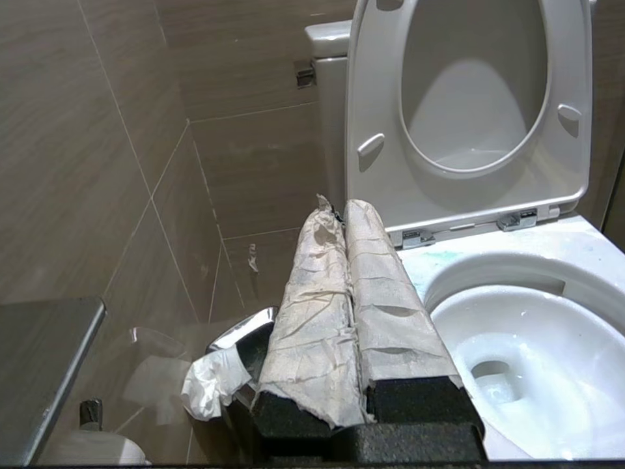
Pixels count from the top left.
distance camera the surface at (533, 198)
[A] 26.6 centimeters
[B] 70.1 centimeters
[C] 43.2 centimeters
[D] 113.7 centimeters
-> B
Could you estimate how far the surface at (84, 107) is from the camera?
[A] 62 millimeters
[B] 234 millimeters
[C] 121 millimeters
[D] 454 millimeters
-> D
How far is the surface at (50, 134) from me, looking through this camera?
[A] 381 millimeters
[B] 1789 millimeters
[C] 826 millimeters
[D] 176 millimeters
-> A
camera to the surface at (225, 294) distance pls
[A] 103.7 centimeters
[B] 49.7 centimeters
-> A
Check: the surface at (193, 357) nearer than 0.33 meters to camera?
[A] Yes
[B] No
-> B
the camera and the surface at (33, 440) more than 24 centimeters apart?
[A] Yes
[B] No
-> B
